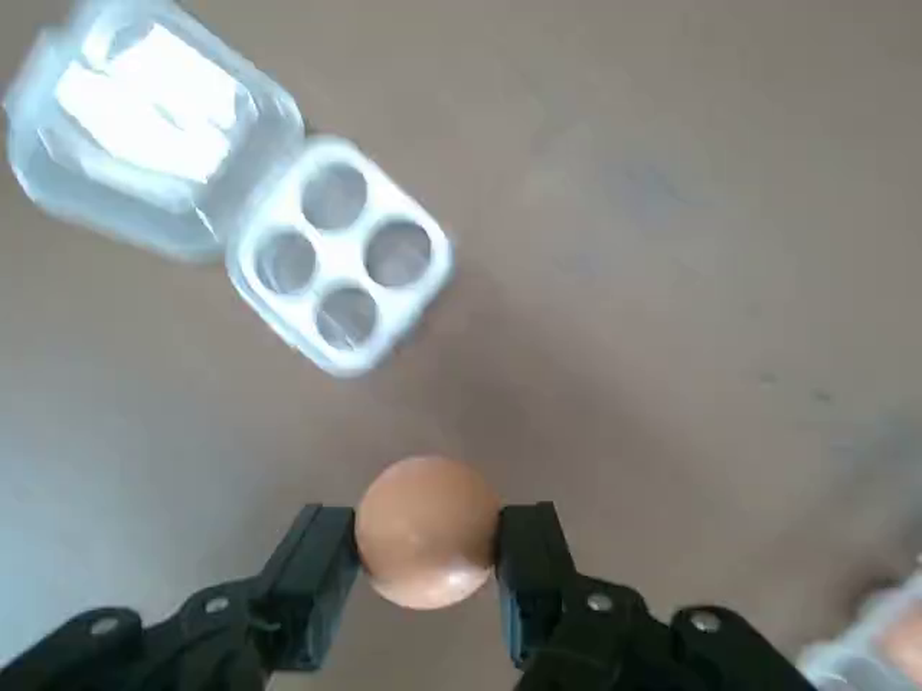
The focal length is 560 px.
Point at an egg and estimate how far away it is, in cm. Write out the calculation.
Pixel: (427, 530)
Edges: (416, 610), (433, 455)
Span in the image = √((433 - 416)² + (610 - 455)²) = 156 px
True span ≈ 3.5 cm
Depth = focal length × true span / span in the image = 560 × 3.5 / 156 = 12.6 cm
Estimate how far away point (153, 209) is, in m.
0.289
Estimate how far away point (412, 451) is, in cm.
34.9
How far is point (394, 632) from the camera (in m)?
0.372
